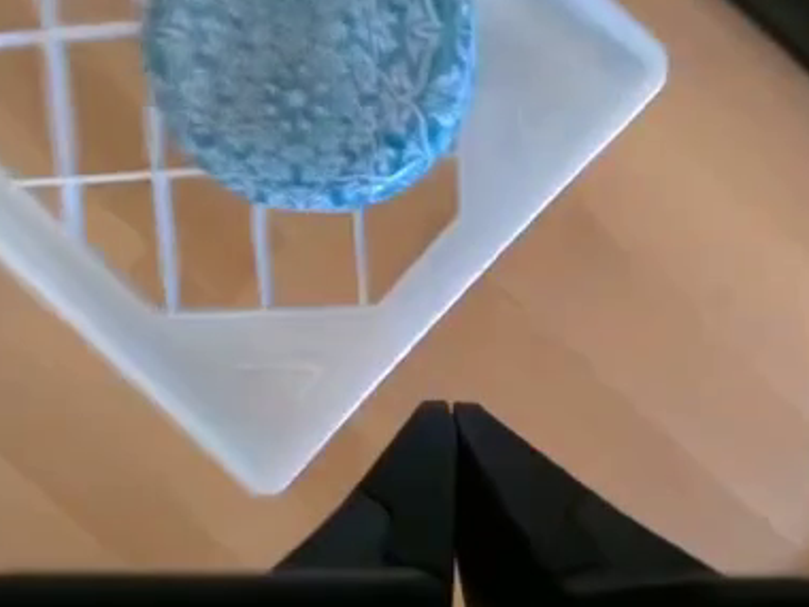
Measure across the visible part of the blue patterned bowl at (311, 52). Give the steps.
True size ~ 6.0 cm
Edges: (150, 74), (473, 74)
Apparent size = 473 - 150 = 323 px
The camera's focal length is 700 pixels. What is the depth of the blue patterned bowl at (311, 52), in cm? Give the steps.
Depth = focal length * true size / apparent size = 700 * 6.0 / 323 = 13.0 cm
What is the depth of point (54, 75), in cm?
32.3
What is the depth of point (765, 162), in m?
0.293
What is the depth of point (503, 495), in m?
0.075
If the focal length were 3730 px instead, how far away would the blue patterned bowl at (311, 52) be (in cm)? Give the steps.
Depth = focal length * true size / apparent size = 3730 * 6.0 / 323 = 69.3 cm
